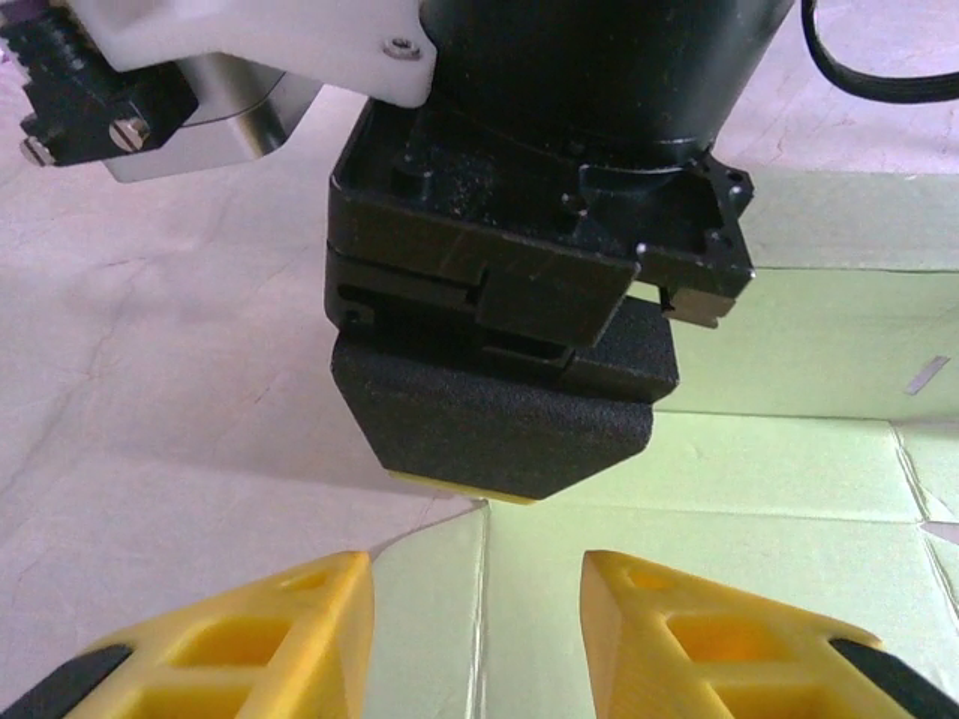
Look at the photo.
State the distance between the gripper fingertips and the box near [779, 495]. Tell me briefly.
My estimate: 5.8 in.

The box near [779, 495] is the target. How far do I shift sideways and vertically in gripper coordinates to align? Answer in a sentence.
It's 4.1 in right and 2.1 in down.

